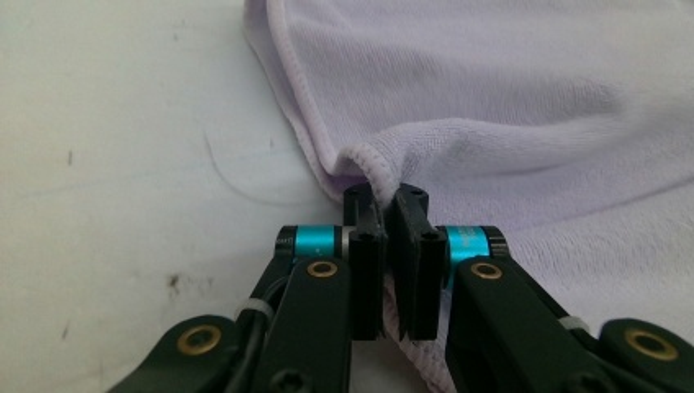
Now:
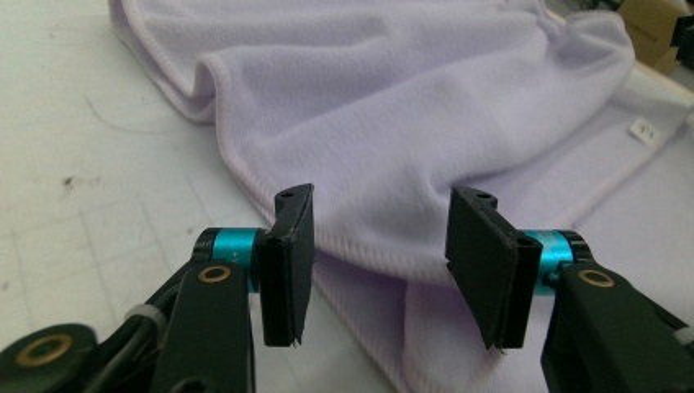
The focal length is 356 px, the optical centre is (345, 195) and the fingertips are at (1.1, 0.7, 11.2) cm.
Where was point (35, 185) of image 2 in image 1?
[135, 283]
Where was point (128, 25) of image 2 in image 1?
[267, 29]
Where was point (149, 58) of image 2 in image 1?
[285, 80]
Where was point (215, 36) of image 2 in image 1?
[377, 63]
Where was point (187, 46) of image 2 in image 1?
[337, 71]
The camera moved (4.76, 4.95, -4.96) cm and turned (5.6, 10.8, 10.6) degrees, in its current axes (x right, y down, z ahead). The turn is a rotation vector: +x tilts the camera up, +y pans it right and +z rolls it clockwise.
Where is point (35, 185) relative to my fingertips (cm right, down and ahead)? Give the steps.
Same point in image 1: (135, 283)
Lens distortion: small
Corrected for the turn = (135, 283) rotated by (-5.6, -10.8, -10.6) degrees = (50, 388)
Parallax in y = 388 − 185 = 203 px
Pixels from centre = 388 − 195 = 193 px
Depth = (focal length × move down − pixels from centre × move ahead) / parallax = (356 × 4.95 − 193 × (-4.96)) / 203 = (1762.2 − (-957.28)) / 203 = 2719.48 / 203 = 13.4 cm
Right of the camera ≈ -11.8 cm
Down from the camera ≈ -0.3 cm
From the fingertips = (right, down, depth) − fingertips = (-11.8, -0.3, 13.4) − (1.1, 0.7, 11.2) = (-12.9, -1.0, 2.2) cm
Between the fingers? no
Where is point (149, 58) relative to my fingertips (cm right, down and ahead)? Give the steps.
Same point in image 1: (285, 80)
Lens distortion: small
Corrected for the turn = (285, 80) rotated by (-5.6, -10.8, -10.6) degrees = (198, 132)
Parallax in y = 132 − 58 = 74 px
Pixels from centre = 132 − 195 = -63 px
Depth = (focal length × move down − pixels from centre × move ahead) / parallax = (356 × 4.95 − (-63) × (-4.96)) / 74 = (1762.2 − 312.48) / 74 = 1449.72 / 74 = 19.6 cm
Right of the camera = (x − centre x) × depth / focal length = (149 − 345) × 19.6 / 356 = -10.8 cm
Down from the camera = (y − centre y) × depth / focal length = (58 − 195) × 19.6 / 356 = -7.5 cm
From the fingertips = (right, down, depth) − fingertips = (-10.8, -7.5, 19.6) − (1.1, 0.7, 11.2) = (-11.9, -8.2, 8.4) cm
Between the fingers? no
